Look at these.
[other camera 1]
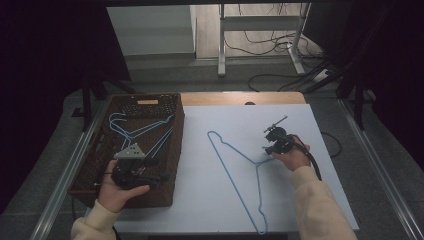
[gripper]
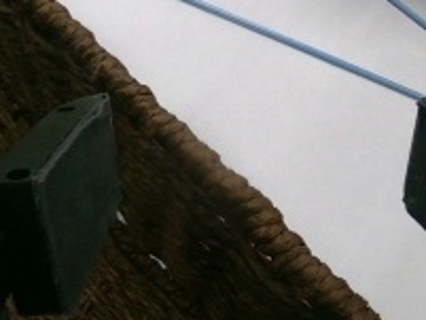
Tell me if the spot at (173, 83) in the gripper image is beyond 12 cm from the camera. Yes.
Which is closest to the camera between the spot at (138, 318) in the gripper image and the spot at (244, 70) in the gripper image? spot at (138, 318) in the gripper image
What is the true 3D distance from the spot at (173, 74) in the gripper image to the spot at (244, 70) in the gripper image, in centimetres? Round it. 5
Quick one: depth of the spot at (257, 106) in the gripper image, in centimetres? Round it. 28
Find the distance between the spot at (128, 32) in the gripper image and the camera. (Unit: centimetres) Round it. 30
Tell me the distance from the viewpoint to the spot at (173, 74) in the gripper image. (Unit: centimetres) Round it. 28
